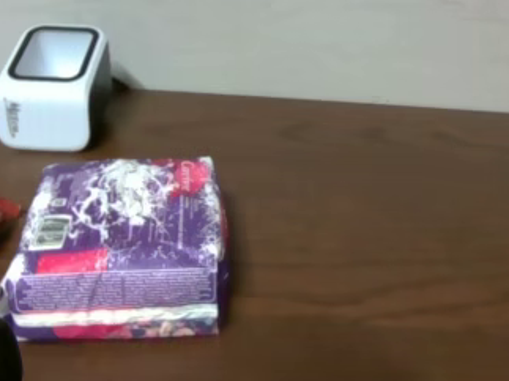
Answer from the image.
**Question:** Would panning the wrist camera slightly left bring the purple snack pack nearer the image centre? Format: JSON
**Answer:** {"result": "yes"}

**Question:** Would the purple snack pack get closer to the centre if the camera's view shifted right? Format: JSON
**Answer:** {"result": "no"}

**Question:** If someone wrongly assumed the purple snack pack and the white barcode scanner were equally far from the camera, would they overestimate or underestimate how big the white barcode scanner is compared with the purple snack pack? Format: JSON
**Answer:** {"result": "underestimate"}

**Question:** If a level laser beam moves upward across the image from its bottom, which of the white barcode scanner or the purple snack pack does it cross first? Format: JSON
**Answer:** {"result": "the purple snack pack"}

